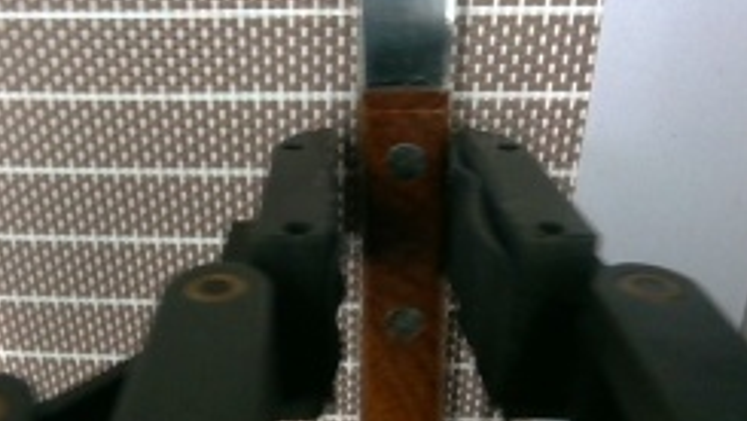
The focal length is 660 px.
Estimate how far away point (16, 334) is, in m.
0.134
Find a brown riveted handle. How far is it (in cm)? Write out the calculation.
Position in the image: (403, 114)
Opposite edges: (364, 331), (443, 331)
Size in pixels = 443 - 364 = 79 px
Actual size ≈ 1.2 cm
Depth = focal length × actual size / size in pixels = 660 × 1.2 / 79 = 10.0 cm
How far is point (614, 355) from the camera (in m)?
0.062
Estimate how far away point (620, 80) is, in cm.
10.8
